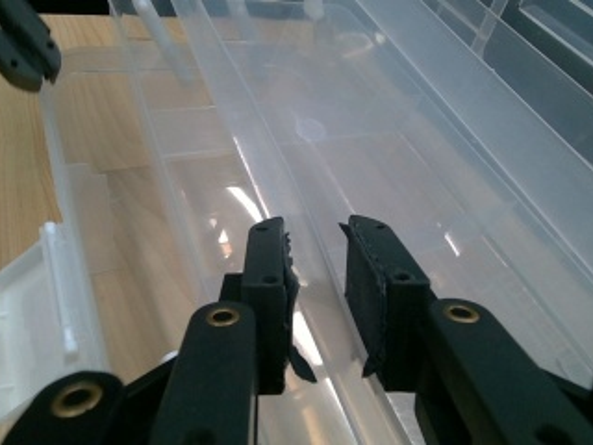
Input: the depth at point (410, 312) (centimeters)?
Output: 7.6 centimeters
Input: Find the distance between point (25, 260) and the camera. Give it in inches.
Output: 7.2 inches
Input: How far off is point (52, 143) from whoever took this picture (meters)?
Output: 0.194 meters
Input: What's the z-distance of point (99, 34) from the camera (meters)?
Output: 0.430 meters
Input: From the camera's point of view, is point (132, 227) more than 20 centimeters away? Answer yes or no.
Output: Yes
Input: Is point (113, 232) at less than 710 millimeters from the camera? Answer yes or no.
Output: Yes
